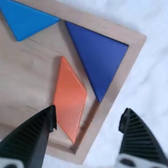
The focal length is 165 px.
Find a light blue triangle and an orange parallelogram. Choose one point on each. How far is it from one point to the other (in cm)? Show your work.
Light blue triangle: at (23, 18), depth ≈ 11.0 cm
Orange parallelogram: at (69, 97), depth ≈ 12.7 cm
Gap in the image plane ≈ 6.2 cm
Depth gap = 12.7 - 11.0 = 1.7 cm
Total distance = sqrt(gap in the image plane^2 + depth gap^2) = sqrt(6.2^2 + 1.7^2) = 6.4 cm
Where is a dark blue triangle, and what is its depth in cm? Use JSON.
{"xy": [99, 58], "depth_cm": 11.7}
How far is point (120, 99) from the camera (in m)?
0.135
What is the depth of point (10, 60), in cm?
12.5
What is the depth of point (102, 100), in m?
0.128
